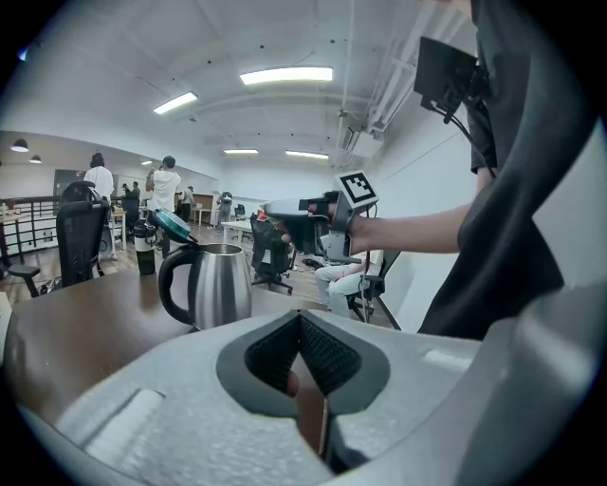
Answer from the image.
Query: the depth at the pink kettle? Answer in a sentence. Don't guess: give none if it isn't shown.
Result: none
Query: Give a pixel on a kettle, and its distance along the optical axis in m. Don't guess: give none if it isn't shown.
Result: (219,284), 0.26 metres
Query: What is the Euclidean distance between the point at (372,198) and the point at (329,194)? Answer in a sentence.
Result: My estimate is 0.07 metres.
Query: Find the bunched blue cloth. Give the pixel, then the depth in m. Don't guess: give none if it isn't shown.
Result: none
